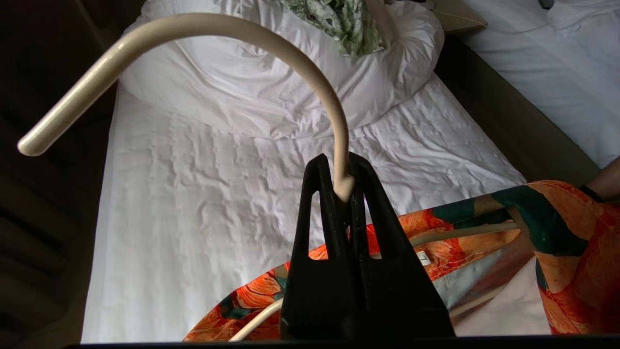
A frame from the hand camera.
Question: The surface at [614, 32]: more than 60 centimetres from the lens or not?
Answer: yes

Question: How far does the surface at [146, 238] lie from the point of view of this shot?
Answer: around 82.0 centimetres

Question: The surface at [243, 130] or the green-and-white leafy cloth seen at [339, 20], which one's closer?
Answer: the green-and-white leafy cloth seen at [339, 20]

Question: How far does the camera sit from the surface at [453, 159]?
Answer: around 93.1 centimetres

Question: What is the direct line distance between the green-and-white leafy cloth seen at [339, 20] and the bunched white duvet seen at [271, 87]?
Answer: around 26.4 centimetres

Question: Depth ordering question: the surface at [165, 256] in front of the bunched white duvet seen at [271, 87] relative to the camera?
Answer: yes

